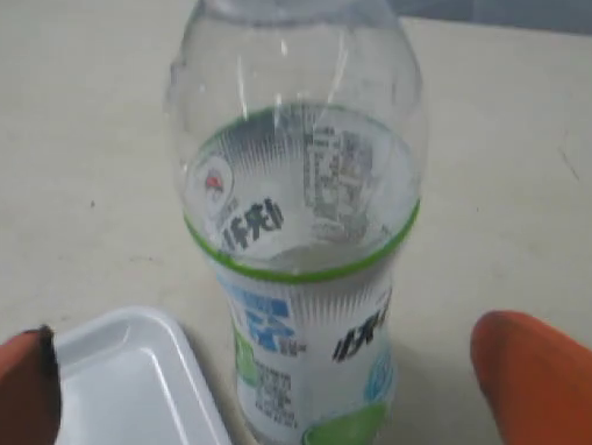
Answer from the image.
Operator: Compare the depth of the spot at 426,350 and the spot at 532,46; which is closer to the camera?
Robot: The spot at 426,350
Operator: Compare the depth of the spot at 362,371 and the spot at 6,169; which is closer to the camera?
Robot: The spot at 362,371
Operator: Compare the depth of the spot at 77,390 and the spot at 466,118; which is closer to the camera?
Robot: The spot at 77,390
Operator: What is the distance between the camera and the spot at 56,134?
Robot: 39.1 cm
